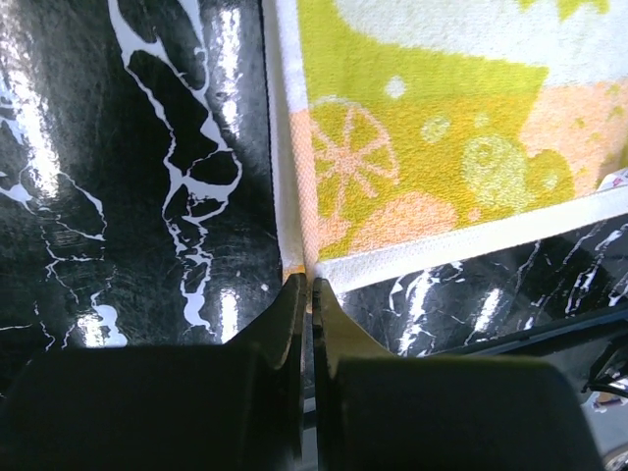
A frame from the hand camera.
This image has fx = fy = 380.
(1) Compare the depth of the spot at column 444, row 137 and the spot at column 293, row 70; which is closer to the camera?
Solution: The spot at column 293, row 70.
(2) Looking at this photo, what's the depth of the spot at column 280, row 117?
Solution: 13.2 cm.
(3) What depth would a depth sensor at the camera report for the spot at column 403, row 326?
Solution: 22.7 cm.
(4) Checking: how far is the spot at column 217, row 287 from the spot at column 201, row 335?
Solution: 2.7 cm.
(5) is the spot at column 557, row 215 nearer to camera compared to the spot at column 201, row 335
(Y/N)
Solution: N.
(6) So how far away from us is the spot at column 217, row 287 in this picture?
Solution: 16.1 cm.
